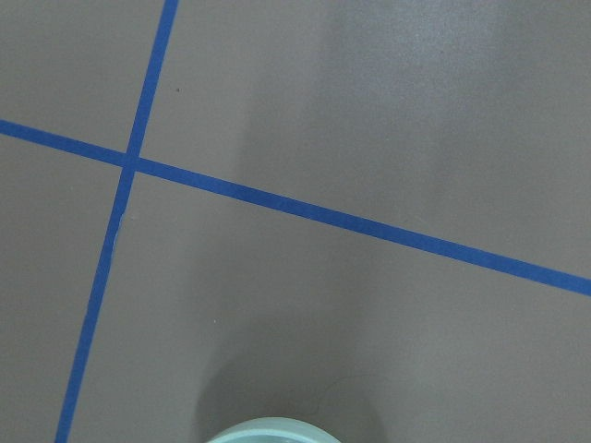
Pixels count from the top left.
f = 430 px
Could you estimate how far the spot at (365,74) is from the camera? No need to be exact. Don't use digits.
two hundred seventy-nine millimetres
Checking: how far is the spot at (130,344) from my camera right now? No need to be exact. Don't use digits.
three hundred four millimetres
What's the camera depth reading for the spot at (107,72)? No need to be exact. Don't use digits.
three hundred one millimetres
